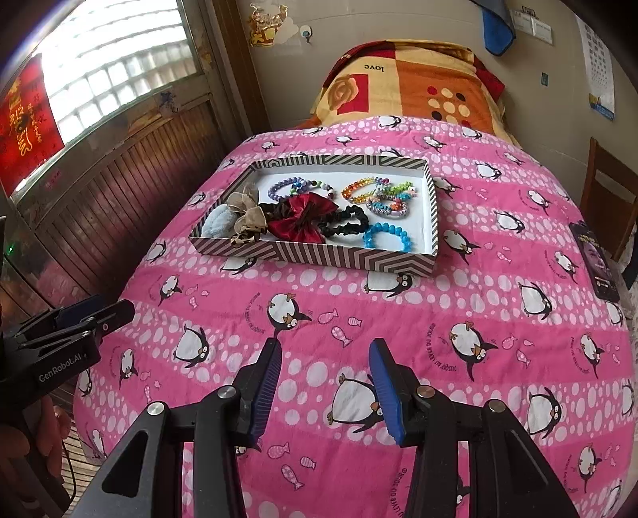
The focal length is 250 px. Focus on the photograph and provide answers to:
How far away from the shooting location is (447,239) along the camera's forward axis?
282 mm

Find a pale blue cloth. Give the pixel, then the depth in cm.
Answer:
(216, 224), 30.3 cm

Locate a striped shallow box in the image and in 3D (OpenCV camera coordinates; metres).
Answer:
[319,256], at (-0.002, -0.029, 0.269)

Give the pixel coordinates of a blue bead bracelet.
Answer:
(388,234)

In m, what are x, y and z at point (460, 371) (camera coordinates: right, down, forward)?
(0.125, 0.081, 0.185)

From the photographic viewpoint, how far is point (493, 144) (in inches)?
15.10

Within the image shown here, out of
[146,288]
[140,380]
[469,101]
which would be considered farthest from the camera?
[469,101]

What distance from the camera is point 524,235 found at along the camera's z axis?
0.867 ft

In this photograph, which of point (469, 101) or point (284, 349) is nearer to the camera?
point (284, 349)

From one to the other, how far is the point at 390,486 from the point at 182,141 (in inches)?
31.38

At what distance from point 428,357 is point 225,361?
0.648 feet

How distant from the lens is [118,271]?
16.29 inches

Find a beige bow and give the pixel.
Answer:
[247,212]

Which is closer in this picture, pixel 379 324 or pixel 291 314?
pixel 379 324

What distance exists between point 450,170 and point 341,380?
15.69 inches

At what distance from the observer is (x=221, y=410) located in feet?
0.217

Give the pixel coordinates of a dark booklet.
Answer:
[597,259]

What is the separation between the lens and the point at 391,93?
1.540 feet

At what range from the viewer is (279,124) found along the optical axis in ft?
2.647

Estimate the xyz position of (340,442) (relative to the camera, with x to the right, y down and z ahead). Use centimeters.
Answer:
(1.6, 13.0, 16.9)

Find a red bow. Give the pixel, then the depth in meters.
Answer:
(302, 218), 0.308 meters

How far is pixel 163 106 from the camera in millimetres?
402

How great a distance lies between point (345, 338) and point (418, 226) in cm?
18.0
